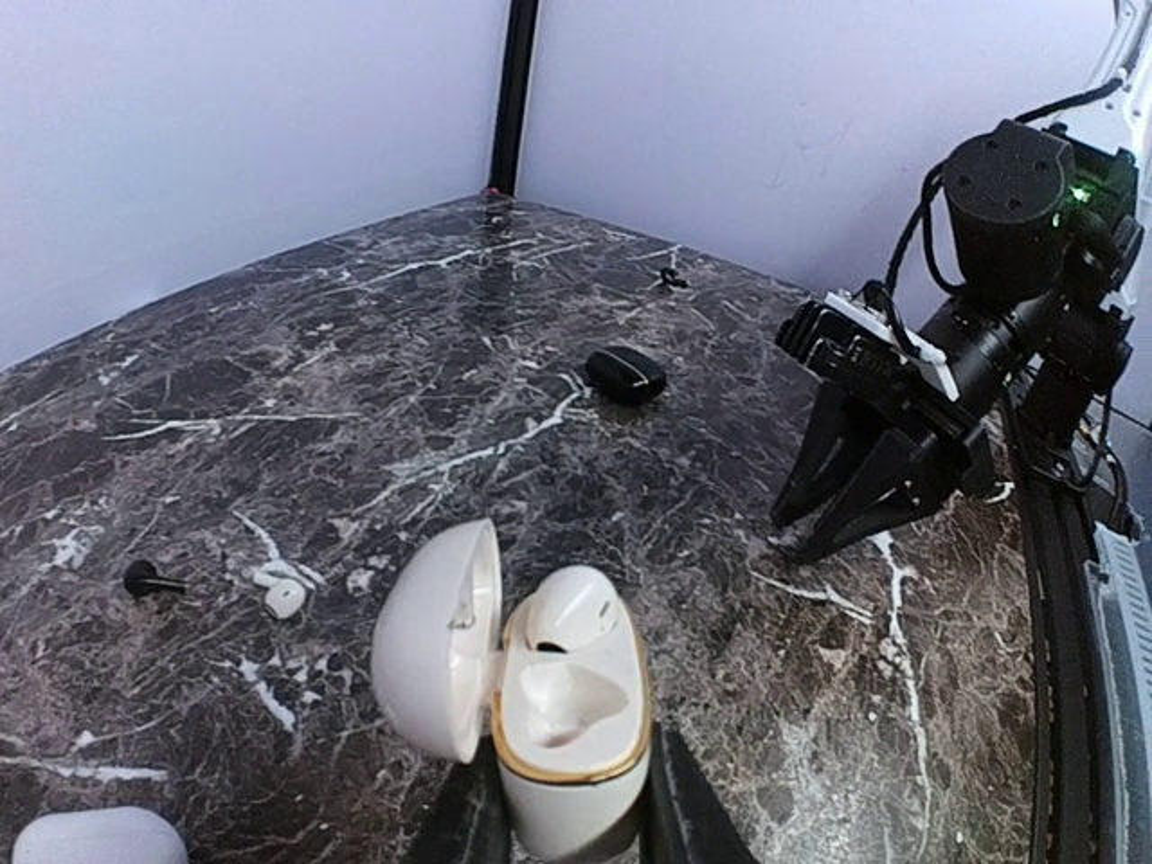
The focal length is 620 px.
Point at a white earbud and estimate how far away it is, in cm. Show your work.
Pixel: (573, 611)
Opposite edges: (530, 609), (618, 609)
Size in pixels = 618 - 530 = 88 px
Real size ~ 1.5 cm
Distance = focal length * real size / size in pixels = 620 * 1.5 / 88 = 10.6 cm
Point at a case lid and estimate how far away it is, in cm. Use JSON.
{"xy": [438, 625], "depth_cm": 7.7}
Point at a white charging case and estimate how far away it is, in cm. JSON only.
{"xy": [569, 711], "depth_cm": 8.4}
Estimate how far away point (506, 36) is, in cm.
76.1
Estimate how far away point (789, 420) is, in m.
0.429
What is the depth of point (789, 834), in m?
0.188
